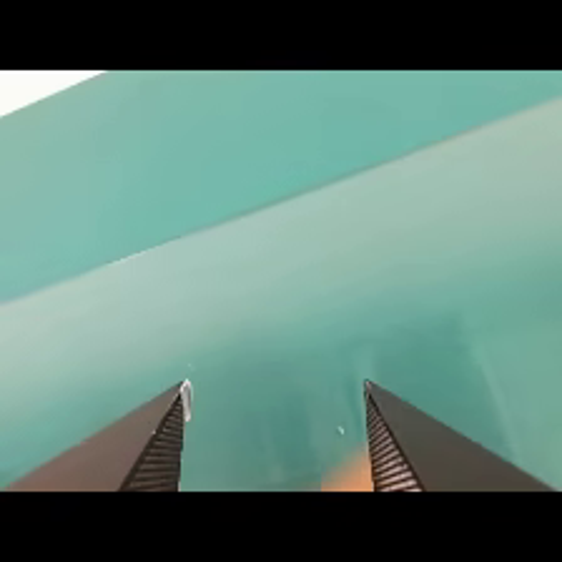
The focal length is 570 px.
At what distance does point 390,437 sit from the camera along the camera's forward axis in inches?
5.52

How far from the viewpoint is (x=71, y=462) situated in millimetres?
114

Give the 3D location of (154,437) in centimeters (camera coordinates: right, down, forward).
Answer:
(-2.0, 2.8, 12.7)

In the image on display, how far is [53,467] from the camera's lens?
0.367 ft

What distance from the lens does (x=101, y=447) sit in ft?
0.394

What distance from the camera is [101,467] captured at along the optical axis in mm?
110

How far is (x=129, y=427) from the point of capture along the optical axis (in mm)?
131

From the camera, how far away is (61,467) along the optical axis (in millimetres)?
112

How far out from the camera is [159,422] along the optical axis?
0.135 m

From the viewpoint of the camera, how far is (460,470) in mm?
117
